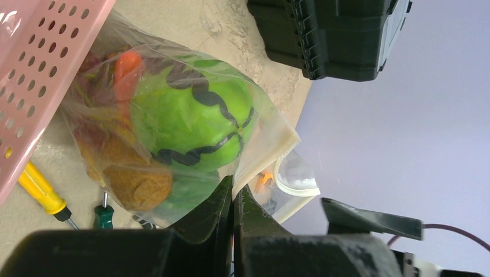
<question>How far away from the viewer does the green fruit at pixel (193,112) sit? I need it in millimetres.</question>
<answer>Approx. 146 millimetres</answer>
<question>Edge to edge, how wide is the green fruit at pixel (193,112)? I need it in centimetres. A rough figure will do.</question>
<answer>Approx. 8 centimetres</answer>
